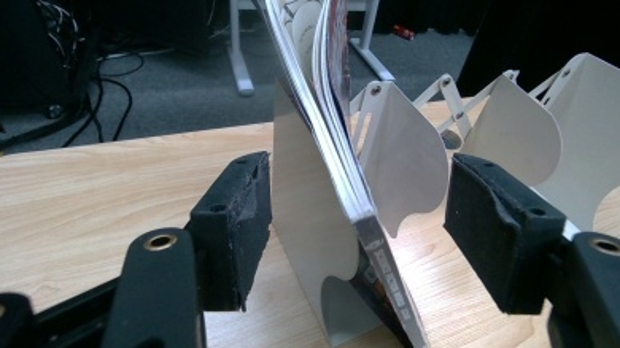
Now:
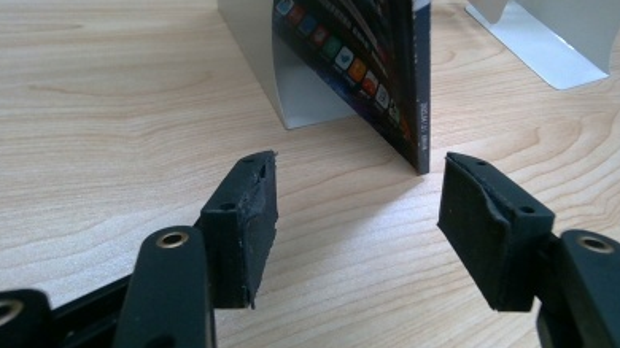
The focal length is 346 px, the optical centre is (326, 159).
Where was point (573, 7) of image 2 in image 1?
[557, 182]
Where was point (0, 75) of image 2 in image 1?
hidden
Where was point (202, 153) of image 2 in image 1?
out of view
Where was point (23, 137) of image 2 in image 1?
out of view
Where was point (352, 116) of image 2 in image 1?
[379, 326]
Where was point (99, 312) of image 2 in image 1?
on the gripper
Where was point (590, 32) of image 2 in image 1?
[574, 205]
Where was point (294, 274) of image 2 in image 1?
out of view
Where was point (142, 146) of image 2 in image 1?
out of view
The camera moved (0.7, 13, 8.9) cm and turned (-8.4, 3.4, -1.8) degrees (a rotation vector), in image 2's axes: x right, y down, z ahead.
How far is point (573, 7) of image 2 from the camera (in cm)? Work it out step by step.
In image 1: (557, 182)
Lens distortion: small
With the camera's turn undone = (557, 182) rotated by (8.4, -3.4, 1.8) degrees = (528, 138)
Disparity in y = 138 - 7 = 131 px
Pixels from centre = 138 - 159 = -21 px
Depth = (focal length * move down - pixels from centre * move ahead) / disparity = (346 * 13 - (-21) * 8.9) / 131 = (4498 - (-186.9)) / 131 = 4684.9 / 131 = 35.8 cm
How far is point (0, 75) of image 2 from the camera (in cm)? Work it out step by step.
In image 1: hidden, so can't triangulate
Estimated depth ≈ 19.3 cm
